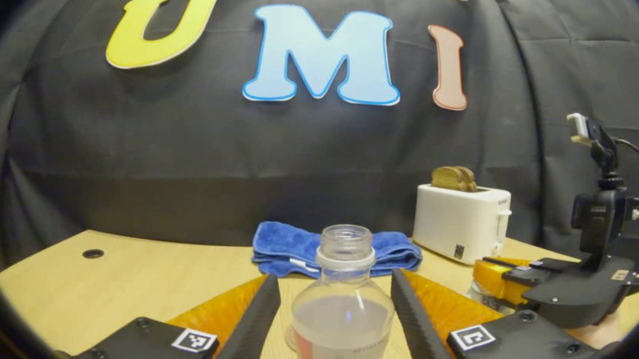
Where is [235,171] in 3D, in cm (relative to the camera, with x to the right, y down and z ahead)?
(-18.3, -1.9, 51.8)

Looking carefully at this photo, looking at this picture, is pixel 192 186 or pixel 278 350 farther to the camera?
pixel 192 186

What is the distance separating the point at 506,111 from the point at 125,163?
115.6 cm

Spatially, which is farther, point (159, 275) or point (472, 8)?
point (472, 8)

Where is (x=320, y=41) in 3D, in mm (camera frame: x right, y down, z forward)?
(-2, -374, 505)

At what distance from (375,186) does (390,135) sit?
0.145 metres

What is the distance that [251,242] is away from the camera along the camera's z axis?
0.556 meters

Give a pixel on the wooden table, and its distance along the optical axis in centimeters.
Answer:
[146,279], 35.5 centimeters

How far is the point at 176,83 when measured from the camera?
468mm

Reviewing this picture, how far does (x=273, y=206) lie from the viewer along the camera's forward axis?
0.544m

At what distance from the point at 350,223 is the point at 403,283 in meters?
0.459

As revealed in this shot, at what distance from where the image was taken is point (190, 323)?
8.4 cm

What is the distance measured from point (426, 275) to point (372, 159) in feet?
1.042

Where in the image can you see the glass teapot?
[481,294]

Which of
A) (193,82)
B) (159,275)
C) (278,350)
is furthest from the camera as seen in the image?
(193,82)

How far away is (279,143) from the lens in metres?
0.524

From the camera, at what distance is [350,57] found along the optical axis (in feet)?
1.715

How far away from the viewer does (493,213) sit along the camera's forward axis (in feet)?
1.350

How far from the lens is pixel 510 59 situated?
0.619 m
